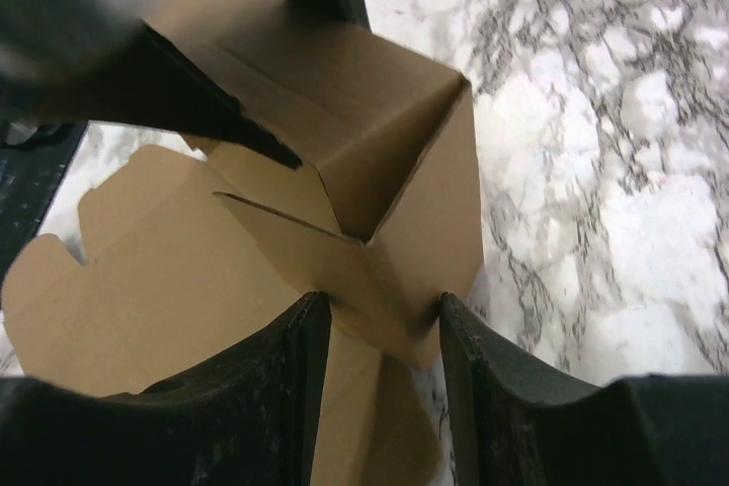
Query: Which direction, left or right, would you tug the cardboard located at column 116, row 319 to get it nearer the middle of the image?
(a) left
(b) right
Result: (b) right
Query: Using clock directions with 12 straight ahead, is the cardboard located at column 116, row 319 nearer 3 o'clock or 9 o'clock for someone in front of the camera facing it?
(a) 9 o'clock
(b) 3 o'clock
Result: (b) 3 o'clock
